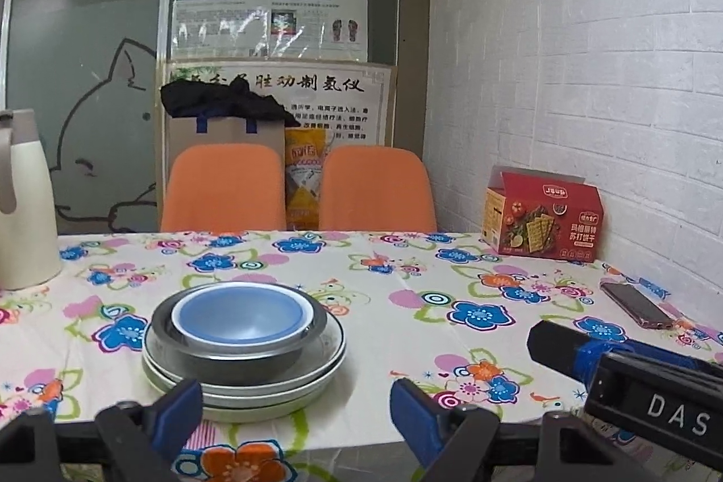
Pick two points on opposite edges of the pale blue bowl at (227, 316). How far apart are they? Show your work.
Real size ≈ 11.6 cm
Edge pixels: (171, 317), (312, 317)
Size in the image = 312 - 171 = 141 px
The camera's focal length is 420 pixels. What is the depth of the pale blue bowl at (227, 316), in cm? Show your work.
Depth = focal length * real size / size in the image = 420 * 11.6 / 141 = 34.6 cm
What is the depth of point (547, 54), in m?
0.81
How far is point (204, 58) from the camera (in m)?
1.48
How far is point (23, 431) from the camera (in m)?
0.08
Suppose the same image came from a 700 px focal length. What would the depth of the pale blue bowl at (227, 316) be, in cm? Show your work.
Depth = focal length * real size / size in the image = 700 * 11.6 / 141 = 57.6 cm
